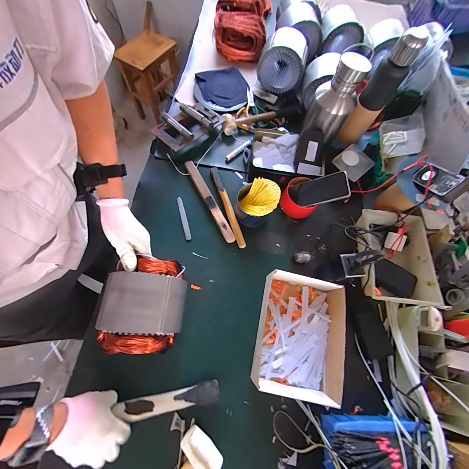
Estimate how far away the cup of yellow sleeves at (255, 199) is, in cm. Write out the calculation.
Opposite edges: (258, 177), (258, 226)
True span ≈ 13.2 cm
Apparent span = 226 - 177 = 49 px
Focal length ≈ 220 px
Distance from the camera = focal length × true span / apparent span = 220 × 13.2 / 49 = 59.3 cm
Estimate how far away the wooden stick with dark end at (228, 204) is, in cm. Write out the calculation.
Opposite edges: (212, 167), (243, 248)
True span ≈ 24.7 cm
Apparent span = √((243 - 212)² + (248 - 167)²) = 87 px
Distance from the camera = focal length × true span / apparent span = 220 × 24.7 / 87 = 62.5 cm
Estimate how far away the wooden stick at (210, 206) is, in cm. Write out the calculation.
Opposite edges: (187, 161), (232, 242)
True span ≈ 26.5 cm
Apparent span = √((232 - 187)² + (242 - 161)²) = 93 px
Distance from the camera = focal length × true span / apparent span = 220 × 26.5 / 93 = 62.7 cm
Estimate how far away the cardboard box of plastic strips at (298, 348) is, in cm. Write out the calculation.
Opposite edges: (297, 274), (297, 399)
True span ≈ 28.5 cm
Apparent span = 399 - 274 = 125 px
Distance from the camera = focal length × true span / apparent span = 220 × 28.5 / 125 = 50.2 cm
